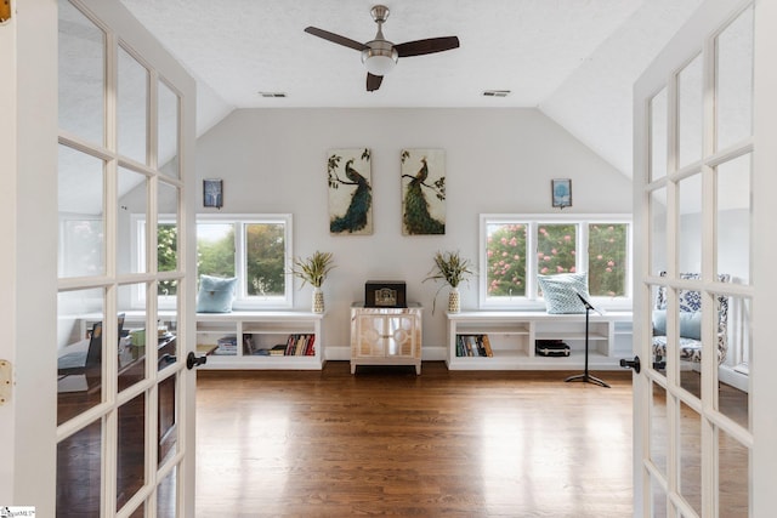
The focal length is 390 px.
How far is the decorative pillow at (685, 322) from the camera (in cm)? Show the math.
Edges: (652, 324), (700, 326)
Physical span ≈ 13.3 cm
Span in pixels = √((700 − 652)² + (326 − 324)²) = 48 px
Distance = focal length × physical span / span in pixels = 390 × 13.3 / 48 = 108.1 cm
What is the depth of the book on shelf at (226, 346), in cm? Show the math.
Edges: (213, 351), (237, 350)
Physical span ≈ 25.6 cm
Span in pixels = √((237 − 213)² + (351 − 350)²) = 24 px
Distance = focal length × physical span / span in pixels = 390 × 25.6 / 24 = 416.0 cm
